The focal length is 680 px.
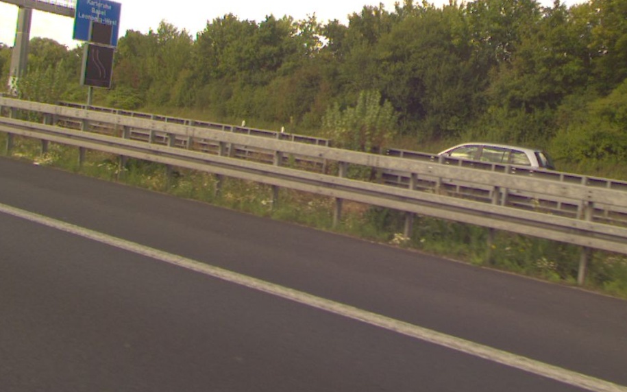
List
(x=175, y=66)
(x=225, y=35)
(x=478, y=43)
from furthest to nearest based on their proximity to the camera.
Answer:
1. (x=175, y=66)
2. (x=225, y=35)
3. (x=478, y=43)

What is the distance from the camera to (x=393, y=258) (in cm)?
844

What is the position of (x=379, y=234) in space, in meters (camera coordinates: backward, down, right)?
(-10.71, 0.58, 1.06)

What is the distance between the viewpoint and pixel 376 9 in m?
55.4

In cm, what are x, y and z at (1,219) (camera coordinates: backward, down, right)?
(-814, 24, -350)

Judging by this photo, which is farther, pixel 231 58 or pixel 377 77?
pixel 231 58

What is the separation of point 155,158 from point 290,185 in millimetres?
3182

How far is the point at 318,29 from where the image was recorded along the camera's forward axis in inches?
2443

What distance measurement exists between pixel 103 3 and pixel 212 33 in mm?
19654

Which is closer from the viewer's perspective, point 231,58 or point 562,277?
point 562,277

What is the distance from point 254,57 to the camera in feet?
212

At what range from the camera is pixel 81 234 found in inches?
305

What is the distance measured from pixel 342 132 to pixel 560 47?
29.8m

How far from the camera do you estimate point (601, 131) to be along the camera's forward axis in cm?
3487

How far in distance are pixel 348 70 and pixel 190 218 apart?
42223 mm

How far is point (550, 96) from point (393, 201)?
36.0m

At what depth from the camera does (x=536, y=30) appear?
40841 mm

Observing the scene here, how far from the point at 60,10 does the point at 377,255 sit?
5027cm

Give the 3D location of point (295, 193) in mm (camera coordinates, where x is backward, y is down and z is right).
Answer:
(-11995, -48, -292)

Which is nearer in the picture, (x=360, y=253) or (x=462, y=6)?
(x=360, y=253)

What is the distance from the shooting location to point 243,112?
63684 mm

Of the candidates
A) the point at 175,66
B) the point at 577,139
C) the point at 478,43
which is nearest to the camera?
the point at 577,139

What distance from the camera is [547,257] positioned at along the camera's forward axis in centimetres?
918
